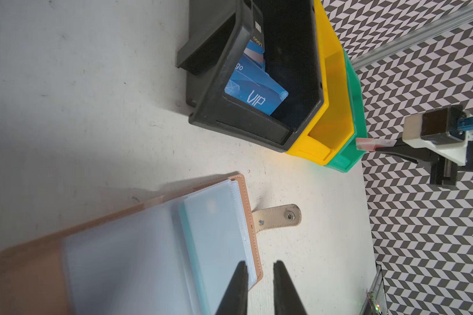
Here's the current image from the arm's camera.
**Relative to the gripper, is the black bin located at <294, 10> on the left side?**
no

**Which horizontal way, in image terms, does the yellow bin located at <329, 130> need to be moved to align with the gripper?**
left

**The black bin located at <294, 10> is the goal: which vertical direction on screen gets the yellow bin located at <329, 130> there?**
up

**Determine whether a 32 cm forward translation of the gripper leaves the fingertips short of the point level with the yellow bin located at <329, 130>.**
no

